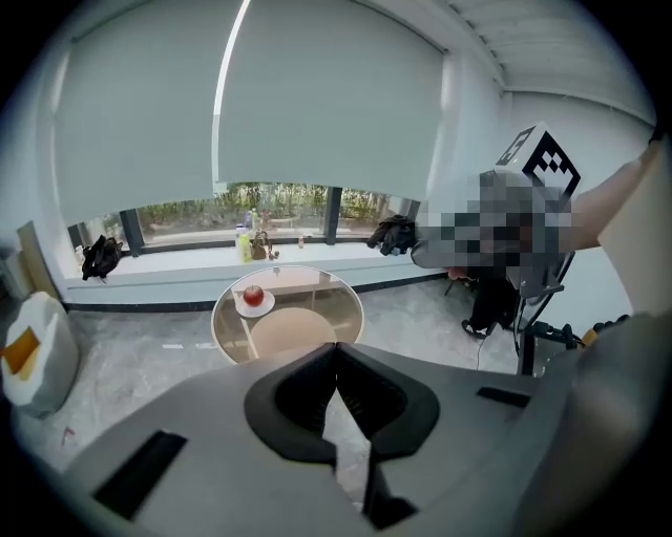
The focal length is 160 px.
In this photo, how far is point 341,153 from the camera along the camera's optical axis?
1077 millimetres

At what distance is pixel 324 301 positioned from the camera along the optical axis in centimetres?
74.9

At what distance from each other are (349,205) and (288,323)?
1283 millimetres

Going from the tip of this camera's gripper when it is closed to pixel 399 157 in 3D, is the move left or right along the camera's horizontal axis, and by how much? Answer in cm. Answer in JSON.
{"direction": "right", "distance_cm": 57.1}

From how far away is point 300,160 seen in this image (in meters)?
1.010

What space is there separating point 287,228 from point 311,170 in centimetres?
57.2

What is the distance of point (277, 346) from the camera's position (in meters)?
0.505

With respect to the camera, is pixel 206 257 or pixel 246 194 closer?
pixel 206 257

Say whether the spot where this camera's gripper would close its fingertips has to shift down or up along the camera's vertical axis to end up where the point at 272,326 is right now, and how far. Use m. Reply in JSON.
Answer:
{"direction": "down", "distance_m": 0.173}

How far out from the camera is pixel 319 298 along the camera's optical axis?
0.763m

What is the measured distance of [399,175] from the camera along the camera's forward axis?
135.4 centimetres

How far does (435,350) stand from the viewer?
1.101 meters

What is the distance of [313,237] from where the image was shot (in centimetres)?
147.7

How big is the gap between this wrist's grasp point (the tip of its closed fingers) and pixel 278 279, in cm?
79.2

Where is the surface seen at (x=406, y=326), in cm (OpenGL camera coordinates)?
(62.1, -52.5, -131.0)

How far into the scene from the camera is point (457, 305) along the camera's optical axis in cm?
166.6

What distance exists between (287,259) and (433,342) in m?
1.396

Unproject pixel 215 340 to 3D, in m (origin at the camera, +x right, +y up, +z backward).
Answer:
(-0.427, -0.254, -0.449)

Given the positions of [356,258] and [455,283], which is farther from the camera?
[455,283]

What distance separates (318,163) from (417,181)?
1080 millimetres

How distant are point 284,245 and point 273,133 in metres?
0.883

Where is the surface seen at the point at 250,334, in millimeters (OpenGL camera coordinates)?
(-321, -243, -519)

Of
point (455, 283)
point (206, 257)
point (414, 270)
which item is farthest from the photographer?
point (455, 283)

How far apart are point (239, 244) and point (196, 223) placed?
23.86 inches

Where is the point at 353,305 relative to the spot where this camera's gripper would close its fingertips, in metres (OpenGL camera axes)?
(0.068, -0.126, -0.635)

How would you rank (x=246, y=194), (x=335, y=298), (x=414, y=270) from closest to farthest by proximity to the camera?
(x=335, y=298)
(x=246, y=194)
(x=414, y=270)
